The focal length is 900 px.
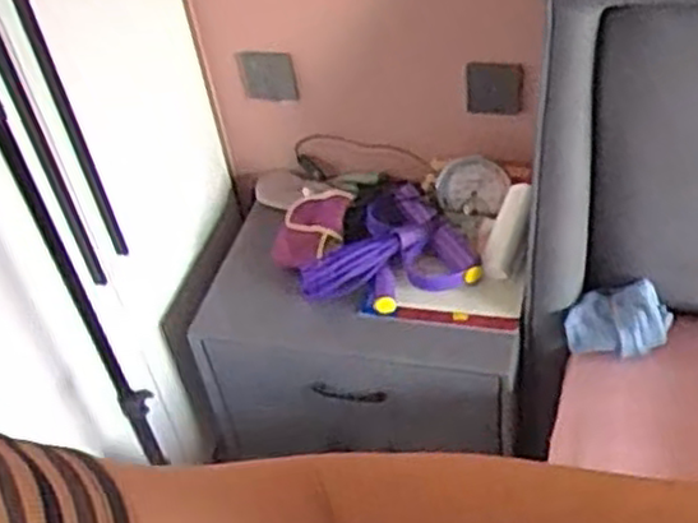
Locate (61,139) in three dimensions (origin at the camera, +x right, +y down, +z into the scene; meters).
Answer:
(-0.371, -0.158, 1.178)

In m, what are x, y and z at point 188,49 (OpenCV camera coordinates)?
(-0.285, -0.378, 1.610)

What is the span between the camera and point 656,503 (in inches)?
13.30

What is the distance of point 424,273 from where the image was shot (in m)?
1.470

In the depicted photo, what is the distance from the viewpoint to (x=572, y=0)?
47.28 inches

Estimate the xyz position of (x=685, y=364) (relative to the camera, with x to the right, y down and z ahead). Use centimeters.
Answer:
(47.2, 14.4, 123.9)

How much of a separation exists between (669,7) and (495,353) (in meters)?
0.557

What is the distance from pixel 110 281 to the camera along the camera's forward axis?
52.80 inches

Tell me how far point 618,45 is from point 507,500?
98.3cm

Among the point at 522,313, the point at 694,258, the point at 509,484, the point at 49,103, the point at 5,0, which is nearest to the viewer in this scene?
the point at 509,484

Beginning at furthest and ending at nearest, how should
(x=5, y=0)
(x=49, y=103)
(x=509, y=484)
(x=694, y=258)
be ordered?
1. (x=694, y=258)
2. (x=49, y=103)
3. (x=5, y=0)
4. (x=509, y=484)

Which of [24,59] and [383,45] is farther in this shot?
[383,45]

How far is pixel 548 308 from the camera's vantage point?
137.3cm

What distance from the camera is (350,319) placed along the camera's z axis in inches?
56.88

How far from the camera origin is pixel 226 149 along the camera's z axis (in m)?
1.760

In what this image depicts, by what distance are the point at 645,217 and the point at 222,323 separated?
684mm

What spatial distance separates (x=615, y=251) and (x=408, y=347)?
348 mm

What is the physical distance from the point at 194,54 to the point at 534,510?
1415mm

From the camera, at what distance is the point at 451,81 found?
1.554 metres

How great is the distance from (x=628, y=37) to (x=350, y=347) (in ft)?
2.033

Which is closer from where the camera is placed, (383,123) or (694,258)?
(694,258)

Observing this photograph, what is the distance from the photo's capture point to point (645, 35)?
1.181 meters
